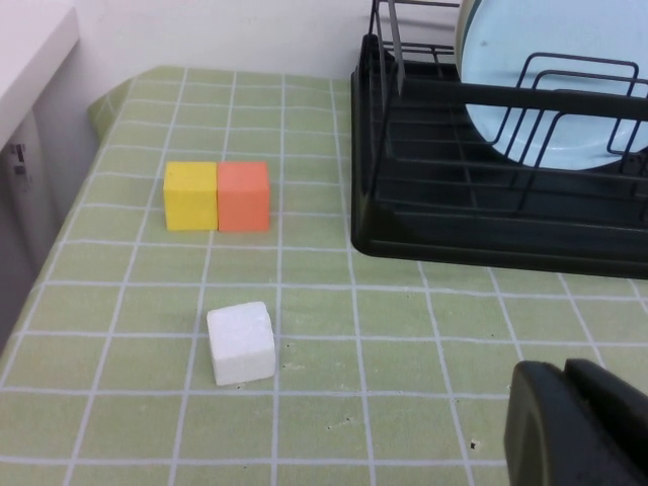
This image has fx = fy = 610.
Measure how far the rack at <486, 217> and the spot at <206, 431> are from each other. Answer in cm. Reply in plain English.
It's about 24.4 centimetres.
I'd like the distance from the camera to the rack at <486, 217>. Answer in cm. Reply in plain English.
It's roughly 43.8 centimetres from the lens.
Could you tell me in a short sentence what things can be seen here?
Three small blocks and a black dish rack holding round dishware sit on a tiled counter, with part of a dark gripper at the edge.
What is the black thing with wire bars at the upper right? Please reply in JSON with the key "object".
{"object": "dish rack"}
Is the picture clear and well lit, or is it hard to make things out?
It is fairly clear and evenly lit, with soft light and only faint shadows.
